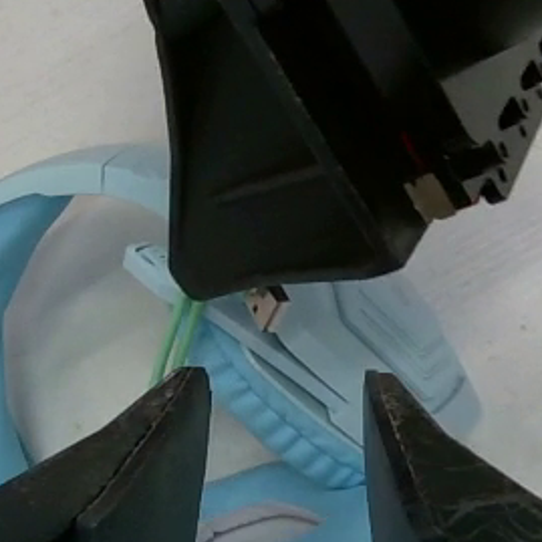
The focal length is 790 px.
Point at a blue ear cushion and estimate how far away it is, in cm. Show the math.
Pixel: (297, 438)
Endpoints: (193, 344), (356, 485)
Size in pixels = √((356 − 193)² + (485 − 344)²) = 216 px
Real size ≈ 6.7 cm
Distance from the camera = focal length × real size ÷ size in pixels = 790 × 6.7 ÷ 216 = 24.5 cm
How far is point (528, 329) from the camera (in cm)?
30.8
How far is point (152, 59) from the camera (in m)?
0.339
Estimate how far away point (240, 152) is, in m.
0.170
